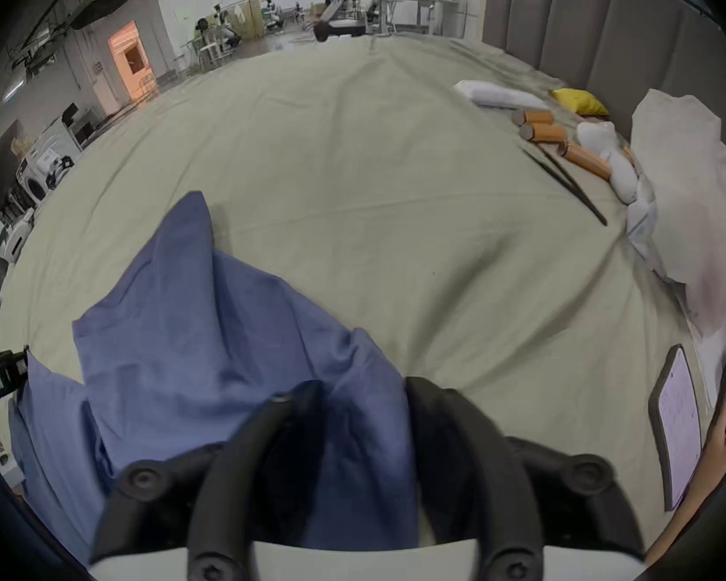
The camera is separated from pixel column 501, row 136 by 0.189 m.
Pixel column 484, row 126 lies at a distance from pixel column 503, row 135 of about 0.023 m.
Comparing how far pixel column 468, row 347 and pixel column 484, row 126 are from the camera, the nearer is pixel column 468, row 347.
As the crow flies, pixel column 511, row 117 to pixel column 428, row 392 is 0.308 m.
